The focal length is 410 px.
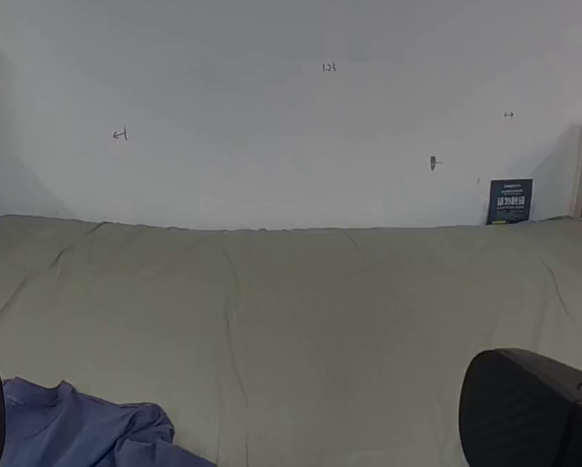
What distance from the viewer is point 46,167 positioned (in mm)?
1193

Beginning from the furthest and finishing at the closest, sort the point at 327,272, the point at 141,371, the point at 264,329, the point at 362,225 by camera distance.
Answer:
the point at 362,225 → the point at 327,272 → the point at 264,329 → the point at 141,371

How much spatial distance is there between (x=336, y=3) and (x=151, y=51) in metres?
0.578

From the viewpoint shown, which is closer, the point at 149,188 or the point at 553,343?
the point at 553,343

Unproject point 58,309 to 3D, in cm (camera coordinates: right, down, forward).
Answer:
(-44.2, 16.5, 70.0)

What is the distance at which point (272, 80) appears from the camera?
1130mm

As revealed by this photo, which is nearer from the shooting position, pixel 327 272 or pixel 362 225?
pixel 327 272

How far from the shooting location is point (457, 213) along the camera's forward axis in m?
1.305

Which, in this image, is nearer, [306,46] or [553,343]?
[553,343]

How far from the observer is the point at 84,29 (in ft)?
3.404

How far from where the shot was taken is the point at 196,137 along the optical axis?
46.44 inches

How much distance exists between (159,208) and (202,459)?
0.939 m

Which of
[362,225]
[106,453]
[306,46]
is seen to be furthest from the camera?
[362,225]

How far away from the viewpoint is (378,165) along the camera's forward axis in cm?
123.5

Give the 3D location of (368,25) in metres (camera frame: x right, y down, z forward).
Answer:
(0.246, -0.601, 1.084)

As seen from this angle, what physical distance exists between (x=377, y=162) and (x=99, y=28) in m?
0.969

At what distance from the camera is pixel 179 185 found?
1.229 meters

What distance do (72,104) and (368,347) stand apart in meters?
1.113

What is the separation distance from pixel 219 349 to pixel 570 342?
624mm

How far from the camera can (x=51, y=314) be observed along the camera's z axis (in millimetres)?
681

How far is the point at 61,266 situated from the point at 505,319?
970 mm

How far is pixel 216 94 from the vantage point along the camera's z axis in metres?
1.137

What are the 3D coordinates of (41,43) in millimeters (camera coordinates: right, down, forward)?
(-808, -596, 1042)
